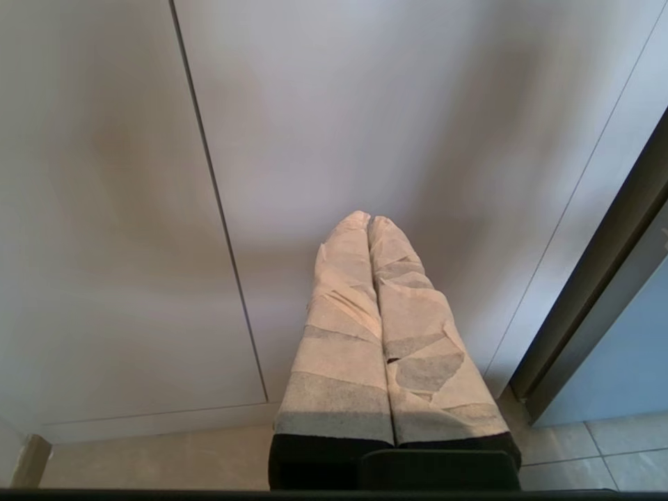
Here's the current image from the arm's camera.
<question>Tell me how far into the scene the spot at (600,340) sits, measured from the camera.</question>
<answer>About 755 mm</answer>
<question>Could you estimate how far the spot at (261,55) is from the camera?</question>
<answer>About 415 mm</answer>
<question>What's the depth to the spot at (511,290)?</question>
<answer>About 766 mm</answer>
<question>Determine whether the spot at (242,261) is positioned farther from the camera than the spot at (51,166). Write 1 for yes and 0 for no.</question>
<answer>1</answer>
